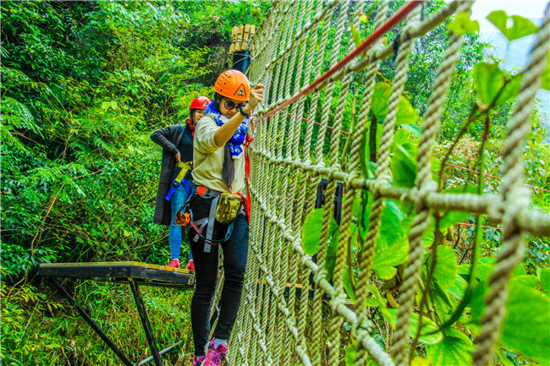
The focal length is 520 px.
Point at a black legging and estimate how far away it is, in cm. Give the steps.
Position in the image: (210, 275)
Edges: (203, 355), (210, 199)
Size in pixels = √((210 − 203)² + (355 − 199)²) = 156 px
Actual size ≈ 93.2 cm
Depth = focal length × actual size / size in pixels = 520 × 93.2 / 156 = 310.7 cm
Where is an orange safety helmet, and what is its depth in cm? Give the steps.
Position in the image: (233, 85)
Edges: (217, 79), (250, 93)
Size in pixels = √((250 − 217)² + (93 − 79)²) = 36 px
Actual size ≈ 22.4 cm
Depth = focal length × actual size / size in pixels = 520 × 22.4 / 36 = 323.6 cm
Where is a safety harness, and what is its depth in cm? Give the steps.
Position in the image: (217, 209)
Edges: (192, 239), (253, 138)
Size in pixels = √((253 − 192)² + (239 − 138)²) = 118 px
Actual size ≈ 69.5 cm
Depth = focal length × actual size / size in pixels = 520 × 69.5 / 118 = 306.3 cm
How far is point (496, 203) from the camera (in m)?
1.225
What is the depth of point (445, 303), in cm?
154.7
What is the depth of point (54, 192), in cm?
559.8
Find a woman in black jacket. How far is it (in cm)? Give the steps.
Position in the image: (169, 172)
Edges: (167, 265), (195, 98)
Size in pixels = √((195 − 167)² + (265 − 98)²) = 169 px
Actual size ≈ 156.0 cm
Depth = focal length × actual size / size in pixels = 520 × 156.0 / 169 = 480.0 cm
